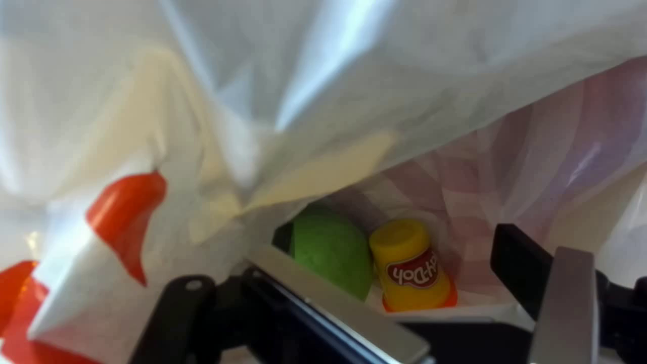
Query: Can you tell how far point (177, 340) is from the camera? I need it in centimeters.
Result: 8.3
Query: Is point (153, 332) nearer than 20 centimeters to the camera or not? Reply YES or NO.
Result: YES
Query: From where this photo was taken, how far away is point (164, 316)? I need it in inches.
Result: 3.6
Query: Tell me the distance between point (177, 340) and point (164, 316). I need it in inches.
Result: 0.4
